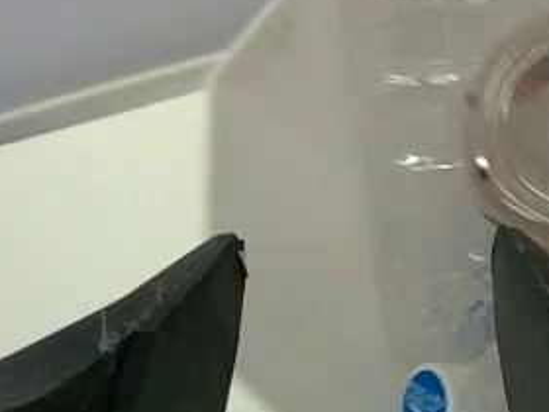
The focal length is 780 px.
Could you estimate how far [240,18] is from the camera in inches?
25.38

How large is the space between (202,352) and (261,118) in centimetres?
13.6

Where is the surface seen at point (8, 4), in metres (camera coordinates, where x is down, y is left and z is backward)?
(-0.161, 0.210, -0.644)

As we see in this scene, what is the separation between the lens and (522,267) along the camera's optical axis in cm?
11.7

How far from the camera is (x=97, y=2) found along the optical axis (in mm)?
637

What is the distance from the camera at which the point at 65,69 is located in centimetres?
71.5

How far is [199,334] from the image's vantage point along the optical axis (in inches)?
4.74

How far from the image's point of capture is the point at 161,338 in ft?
0.335

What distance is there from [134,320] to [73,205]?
1.936ft

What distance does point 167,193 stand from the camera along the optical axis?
2.082 feet

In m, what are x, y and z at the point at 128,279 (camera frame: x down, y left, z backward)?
(0.054, 0.107, -0.608)

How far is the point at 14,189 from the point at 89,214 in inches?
3.88

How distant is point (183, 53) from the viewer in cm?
68.9

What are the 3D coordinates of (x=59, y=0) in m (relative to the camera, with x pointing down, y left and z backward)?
(-0.164, 0.169, -0.636)

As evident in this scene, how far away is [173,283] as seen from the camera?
119 mm
